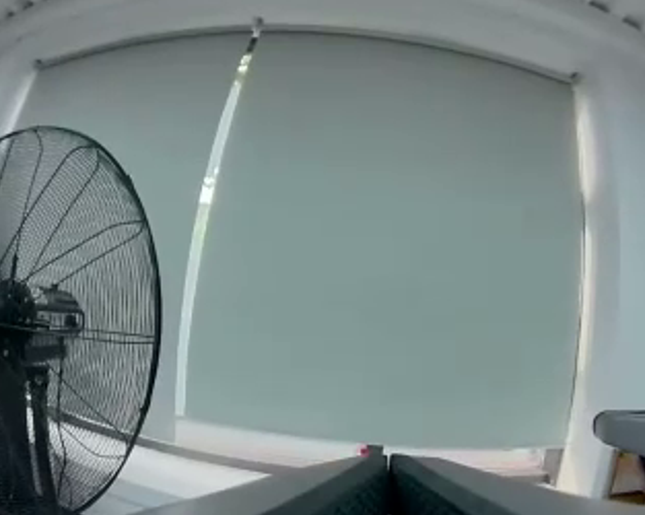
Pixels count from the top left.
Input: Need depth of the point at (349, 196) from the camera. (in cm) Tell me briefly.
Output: The point at (349, 196) has a depth from the camera of 141.6 cm.
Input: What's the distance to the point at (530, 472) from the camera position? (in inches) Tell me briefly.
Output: The estimated depth of the point at (530, 472) from the camera is 46.5 in.
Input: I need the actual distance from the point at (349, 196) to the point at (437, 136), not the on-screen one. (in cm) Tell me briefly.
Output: The straight-line distance between the point at (349, 196) and the point at (437, 136) is 54.0 cm.
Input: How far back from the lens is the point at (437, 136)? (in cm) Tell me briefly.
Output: The camera is separated from the point at (437, 136) by 143.6 cm.
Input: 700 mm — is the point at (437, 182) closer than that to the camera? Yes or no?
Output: no
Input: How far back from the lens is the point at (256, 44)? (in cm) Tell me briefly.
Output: From the viewpoint of this photo, the point at (256, 44) is 164.5 cm away.
